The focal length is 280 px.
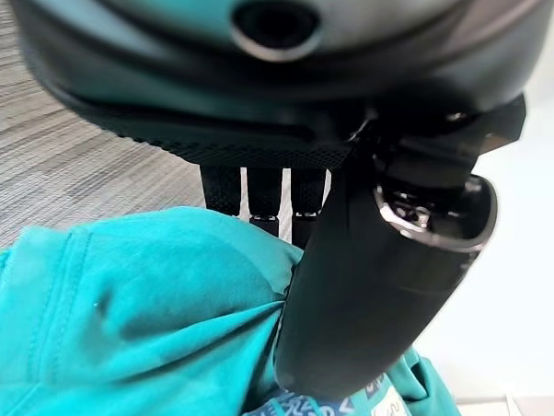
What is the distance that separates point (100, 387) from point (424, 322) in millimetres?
90

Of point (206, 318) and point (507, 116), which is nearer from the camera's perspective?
point (507, 116)

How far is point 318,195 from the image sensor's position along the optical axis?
133 millimetres

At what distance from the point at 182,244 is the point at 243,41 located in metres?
0.063

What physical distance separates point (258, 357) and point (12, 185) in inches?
27.02

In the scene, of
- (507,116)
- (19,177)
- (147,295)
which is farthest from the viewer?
(19,177)

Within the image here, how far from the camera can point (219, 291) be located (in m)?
0.086

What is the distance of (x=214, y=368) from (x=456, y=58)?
0.311 feet

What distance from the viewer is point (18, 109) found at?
23.49 inches

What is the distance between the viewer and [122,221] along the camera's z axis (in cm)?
9.2

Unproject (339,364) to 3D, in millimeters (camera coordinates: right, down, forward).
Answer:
(16, 41, 70)

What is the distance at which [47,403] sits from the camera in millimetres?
77

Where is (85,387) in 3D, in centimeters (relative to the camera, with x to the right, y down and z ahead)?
(-5.5, 5.1, 7.9)

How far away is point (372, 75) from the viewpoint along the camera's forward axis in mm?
44

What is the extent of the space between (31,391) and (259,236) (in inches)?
3.09

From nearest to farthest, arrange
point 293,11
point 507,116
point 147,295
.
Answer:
point 293,11 → point 507,116 → point 147,295

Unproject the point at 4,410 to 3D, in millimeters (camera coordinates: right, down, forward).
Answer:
(-75, 56, 75)

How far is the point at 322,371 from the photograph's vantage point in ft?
0.240

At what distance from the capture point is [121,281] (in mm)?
85

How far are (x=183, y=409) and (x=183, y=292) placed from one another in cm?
3.4

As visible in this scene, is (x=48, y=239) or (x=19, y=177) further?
(x=19, y=177)

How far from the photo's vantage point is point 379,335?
6.1 centimetres

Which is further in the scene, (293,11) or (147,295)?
(147,295)
